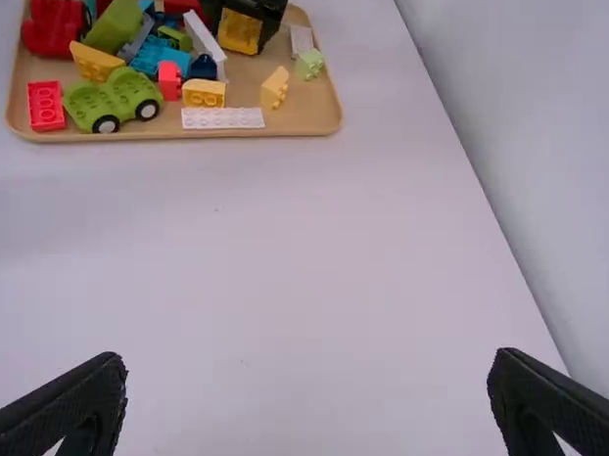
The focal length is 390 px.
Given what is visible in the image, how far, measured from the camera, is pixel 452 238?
1.499 feet

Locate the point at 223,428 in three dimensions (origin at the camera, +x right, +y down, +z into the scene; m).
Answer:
(-0.066, 0.163, 0.311)

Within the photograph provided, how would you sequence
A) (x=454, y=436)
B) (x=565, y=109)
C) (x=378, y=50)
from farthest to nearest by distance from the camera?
(x=378, y=50), (x=565, y=109), (x=454, y=436)

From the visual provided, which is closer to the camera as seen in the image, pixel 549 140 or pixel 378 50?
pixel 549 140

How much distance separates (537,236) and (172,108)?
0.466 meters

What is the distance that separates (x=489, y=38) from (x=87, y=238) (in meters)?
0.552

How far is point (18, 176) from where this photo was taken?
0.380 metres

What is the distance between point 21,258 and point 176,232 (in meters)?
0.135

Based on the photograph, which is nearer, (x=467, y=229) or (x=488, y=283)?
(x=488, y=283)

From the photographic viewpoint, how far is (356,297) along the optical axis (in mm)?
392

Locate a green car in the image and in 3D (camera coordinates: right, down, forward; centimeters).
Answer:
(117,99), at (-20.5, -14.1, 42.0)

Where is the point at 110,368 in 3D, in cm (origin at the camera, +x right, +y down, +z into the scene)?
(-4.5, 3.2, 8.8)

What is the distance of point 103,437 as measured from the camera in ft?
0.276

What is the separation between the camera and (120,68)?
0.435m

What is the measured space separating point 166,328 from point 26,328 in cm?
11.1

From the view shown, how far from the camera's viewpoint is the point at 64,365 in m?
0.309

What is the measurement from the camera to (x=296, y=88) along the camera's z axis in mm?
521

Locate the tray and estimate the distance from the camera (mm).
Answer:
(320,115), 506 mm

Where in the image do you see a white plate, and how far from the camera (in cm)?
(222, 117), 45.8 cm

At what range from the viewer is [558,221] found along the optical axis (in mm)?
433
